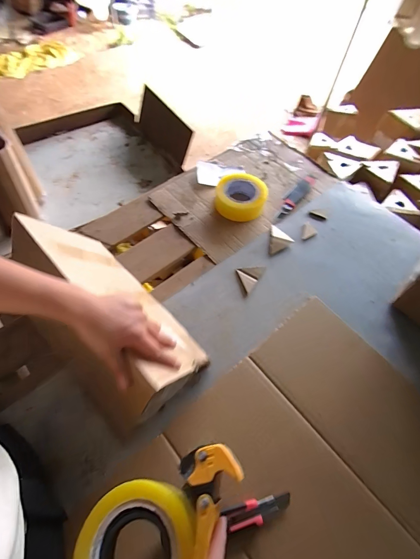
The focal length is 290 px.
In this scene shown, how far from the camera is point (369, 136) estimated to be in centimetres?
170.6

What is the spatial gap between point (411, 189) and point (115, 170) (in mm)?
1364

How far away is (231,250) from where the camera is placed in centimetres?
67.2

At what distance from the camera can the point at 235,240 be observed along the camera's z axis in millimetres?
684

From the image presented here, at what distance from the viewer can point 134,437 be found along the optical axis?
1.552 feet

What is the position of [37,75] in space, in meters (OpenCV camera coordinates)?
(-1.239, -1.468, 2.083)

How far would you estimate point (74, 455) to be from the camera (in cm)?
44.9

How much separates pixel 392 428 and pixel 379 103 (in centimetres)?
169.5

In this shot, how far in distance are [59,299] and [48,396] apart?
0.921ft

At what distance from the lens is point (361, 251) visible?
691 mm

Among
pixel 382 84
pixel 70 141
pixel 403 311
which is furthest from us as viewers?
pixel 382 84

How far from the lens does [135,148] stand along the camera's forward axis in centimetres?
132.2

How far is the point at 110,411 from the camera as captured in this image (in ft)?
1.60

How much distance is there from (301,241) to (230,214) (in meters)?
0.18

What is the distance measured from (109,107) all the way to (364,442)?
153.3cm

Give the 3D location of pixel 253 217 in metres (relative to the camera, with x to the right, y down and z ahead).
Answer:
(0.105, -0.150, 0.705)

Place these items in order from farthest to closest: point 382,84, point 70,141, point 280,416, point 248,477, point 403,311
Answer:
point 382,84 > point 70,141 > point 403,311 > point 280,416 > point 248,477

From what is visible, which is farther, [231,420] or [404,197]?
[404,197]

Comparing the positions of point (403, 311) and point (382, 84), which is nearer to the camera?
point (403, 311)

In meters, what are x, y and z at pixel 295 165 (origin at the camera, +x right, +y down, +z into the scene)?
(0.238, -0.316, 0.805)

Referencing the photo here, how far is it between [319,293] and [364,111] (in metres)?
1.53

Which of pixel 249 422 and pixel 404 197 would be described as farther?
pixel 404 197

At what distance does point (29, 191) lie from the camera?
0.96 m
